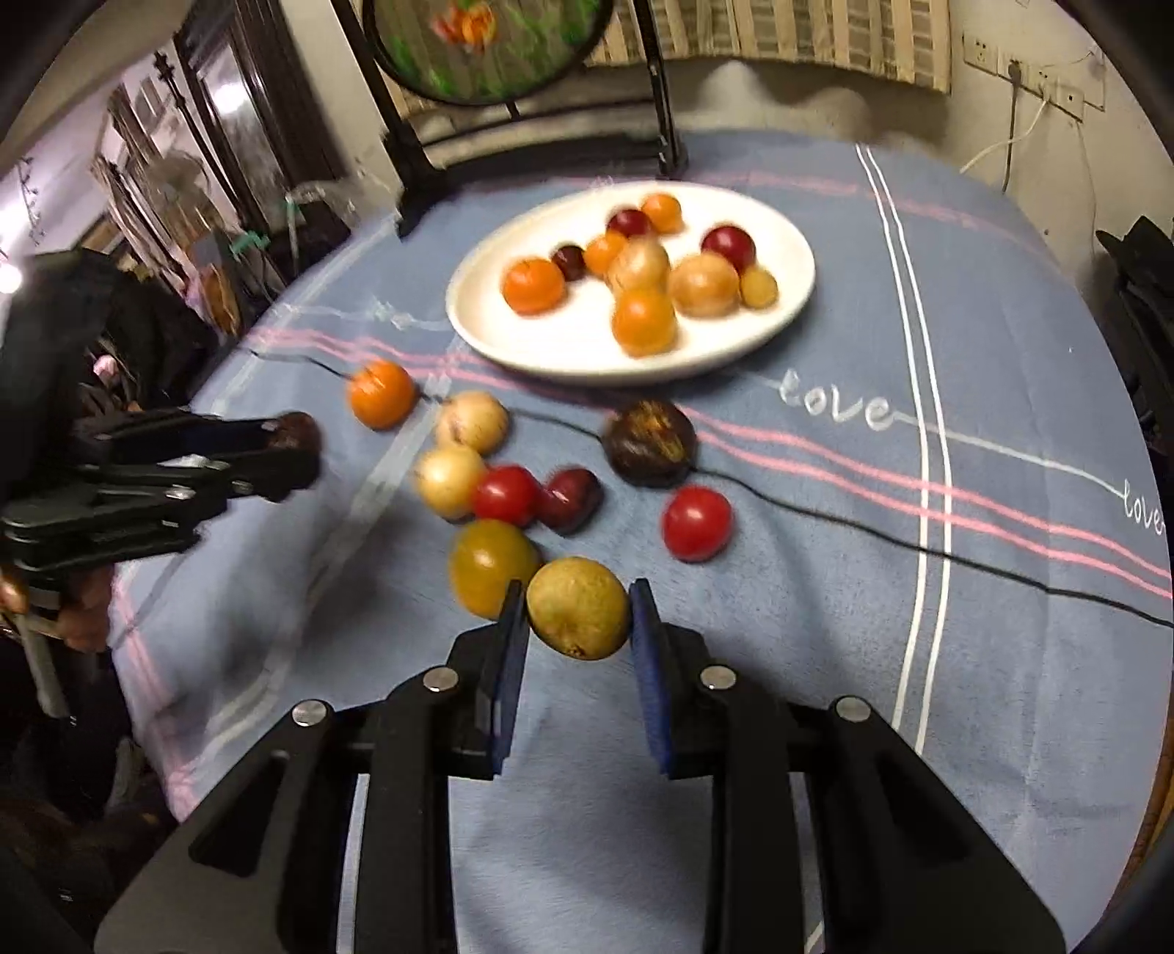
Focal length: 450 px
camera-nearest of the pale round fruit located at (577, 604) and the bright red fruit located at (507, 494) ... the pale round fruit
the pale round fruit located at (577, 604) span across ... 1 inch
